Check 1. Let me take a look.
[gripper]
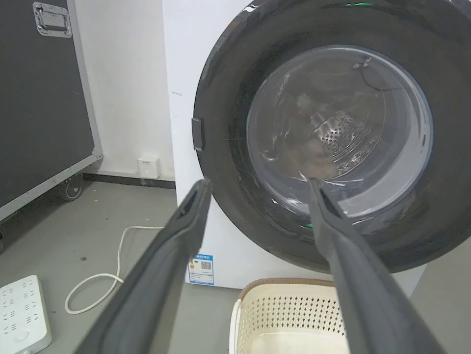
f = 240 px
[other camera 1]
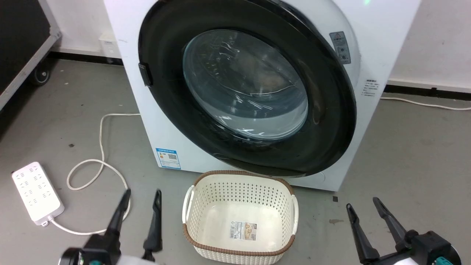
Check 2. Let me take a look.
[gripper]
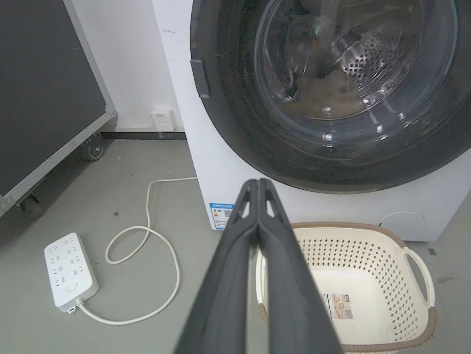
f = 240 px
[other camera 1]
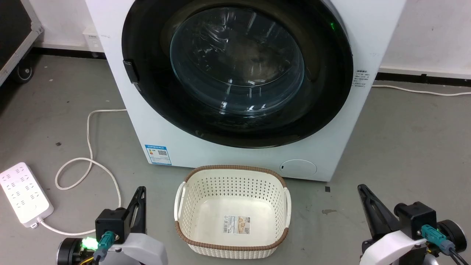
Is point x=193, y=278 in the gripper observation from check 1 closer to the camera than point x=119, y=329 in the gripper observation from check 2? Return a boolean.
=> false
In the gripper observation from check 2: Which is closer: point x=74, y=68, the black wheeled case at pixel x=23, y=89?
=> black wheeled case at pixel x=23, y=89
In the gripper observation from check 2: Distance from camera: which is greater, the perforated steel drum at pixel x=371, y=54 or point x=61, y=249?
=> point x=61, y=249
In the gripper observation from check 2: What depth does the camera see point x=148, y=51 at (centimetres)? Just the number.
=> 98.8
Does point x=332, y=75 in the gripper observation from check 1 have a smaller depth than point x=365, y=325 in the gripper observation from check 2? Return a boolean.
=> true
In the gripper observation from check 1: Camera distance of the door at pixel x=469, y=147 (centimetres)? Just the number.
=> 33.4
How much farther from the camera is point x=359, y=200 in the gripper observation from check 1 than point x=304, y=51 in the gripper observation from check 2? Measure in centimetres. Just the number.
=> 9.4
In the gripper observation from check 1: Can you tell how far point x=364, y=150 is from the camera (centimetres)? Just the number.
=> 47.6
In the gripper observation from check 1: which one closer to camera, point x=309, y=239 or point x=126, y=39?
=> point x=309, y=239
